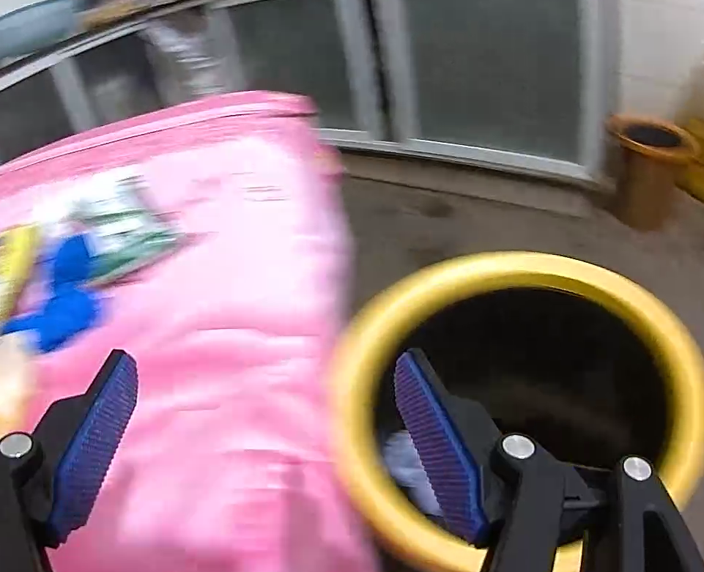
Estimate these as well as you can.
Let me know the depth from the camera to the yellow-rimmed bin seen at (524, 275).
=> 37.3 centimeters
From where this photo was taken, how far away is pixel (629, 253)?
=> 106.9 centimeters
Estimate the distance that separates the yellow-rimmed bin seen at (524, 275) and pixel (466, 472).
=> 32.6 centimeters
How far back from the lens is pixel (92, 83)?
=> 149.9 centimeters
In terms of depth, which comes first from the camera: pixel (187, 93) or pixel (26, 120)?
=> Pixel (26, 120)
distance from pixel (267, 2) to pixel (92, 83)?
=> 83.7 centimeters
